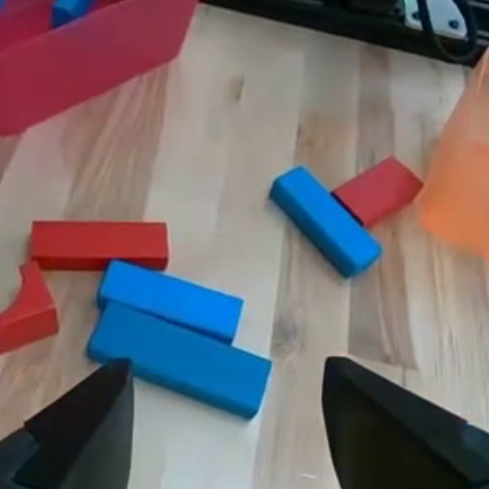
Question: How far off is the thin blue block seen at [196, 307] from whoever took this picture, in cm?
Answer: 28.4 centimetres

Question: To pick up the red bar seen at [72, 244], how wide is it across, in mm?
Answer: 28 millimetres

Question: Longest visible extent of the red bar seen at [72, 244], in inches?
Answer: 3.0 inches

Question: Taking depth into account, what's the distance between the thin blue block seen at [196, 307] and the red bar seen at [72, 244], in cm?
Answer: 7.7 centimetres

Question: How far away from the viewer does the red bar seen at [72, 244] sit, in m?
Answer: 0.294 metres

